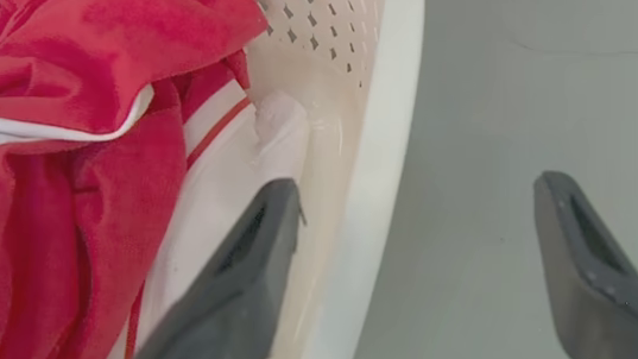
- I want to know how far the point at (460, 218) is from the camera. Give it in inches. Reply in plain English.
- The point at (460, 218) appears at a camera distance of 10.2 in.
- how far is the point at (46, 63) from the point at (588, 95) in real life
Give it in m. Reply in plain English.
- From the point at (588, 95) to the point at (46, 63) it is 0.219 m.
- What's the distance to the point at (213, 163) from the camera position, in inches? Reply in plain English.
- The range from the camera to the point at (213, 163) is 9.1 in.
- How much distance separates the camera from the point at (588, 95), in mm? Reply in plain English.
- In camera coordinates, the point at (588, 95) has a depth of 254 mm.
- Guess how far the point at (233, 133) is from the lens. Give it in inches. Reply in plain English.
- In camera coordinates, the point at (233, 133) has a depth of 9.4 in.
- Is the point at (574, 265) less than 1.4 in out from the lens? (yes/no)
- no
